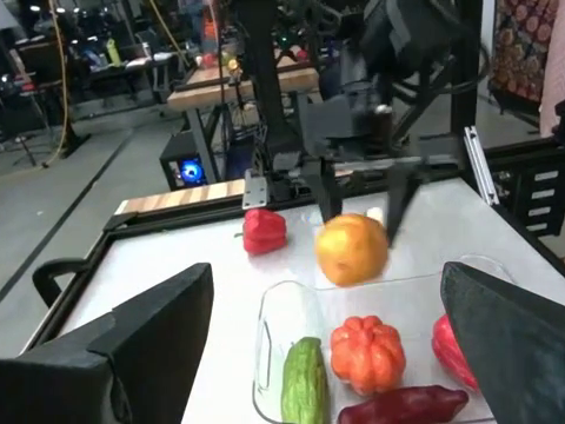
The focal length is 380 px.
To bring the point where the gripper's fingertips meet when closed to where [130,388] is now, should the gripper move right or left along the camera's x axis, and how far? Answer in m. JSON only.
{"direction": "left", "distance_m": 0.039}

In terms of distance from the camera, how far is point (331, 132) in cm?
33.5

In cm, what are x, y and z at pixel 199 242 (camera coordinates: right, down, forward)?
(-15.6, 5.7, 72.4)

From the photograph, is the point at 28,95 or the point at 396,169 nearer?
the point at 396,169

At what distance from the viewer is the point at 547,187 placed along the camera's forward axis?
0.770m

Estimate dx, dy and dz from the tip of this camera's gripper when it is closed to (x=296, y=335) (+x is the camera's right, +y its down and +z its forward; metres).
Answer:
(0.005, 0.140, 0.384)

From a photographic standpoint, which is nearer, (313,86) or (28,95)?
(313,86)

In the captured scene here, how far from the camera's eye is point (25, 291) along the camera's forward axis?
208.2 centimetres

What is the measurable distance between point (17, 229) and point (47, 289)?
2.540 m

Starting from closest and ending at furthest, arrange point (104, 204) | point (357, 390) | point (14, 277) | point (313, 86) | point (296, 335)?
point (357, 390)
point (296, 335)
point (313, 86)
point (14, 277)
point (104, 204)

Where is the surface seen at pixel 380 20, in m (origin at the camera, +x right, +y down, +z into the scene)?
(0.083, -0.161, 0.319)

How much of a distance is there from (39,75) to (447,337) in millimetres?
4065

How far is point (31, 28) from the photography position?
3.742 m

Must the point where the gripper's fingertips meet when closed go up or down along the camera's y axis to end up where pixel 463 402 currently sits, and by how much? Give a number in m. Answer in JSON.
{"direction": "down", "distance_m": 0.158}

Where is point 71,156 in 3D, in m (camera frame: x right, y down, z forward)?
(-2.168, -0.574, 3.955)

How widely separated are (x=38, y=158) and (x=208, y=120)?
2.724m

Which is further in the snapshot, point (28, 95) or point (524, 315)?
point (28, 95)

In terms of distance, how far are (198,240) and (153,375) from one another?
0.670m

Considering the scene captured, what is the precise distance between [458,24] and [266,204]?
52.1 cm

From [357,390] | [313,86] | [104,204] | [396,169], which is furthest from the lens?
[104,204]

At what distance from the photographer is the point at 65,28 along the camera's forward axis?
11.741 ft

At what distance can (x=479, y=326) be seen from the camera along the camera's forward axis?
0.086 meters

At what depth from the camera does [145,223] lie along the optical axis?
804mm

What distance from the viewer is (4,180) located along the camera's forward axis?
11.816ft

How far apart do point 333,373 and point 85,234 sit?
96.68 inches

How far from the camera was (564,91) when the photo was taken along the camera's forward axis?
2.220 meters

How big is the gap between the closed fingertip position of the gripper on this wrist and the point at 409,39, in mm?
259
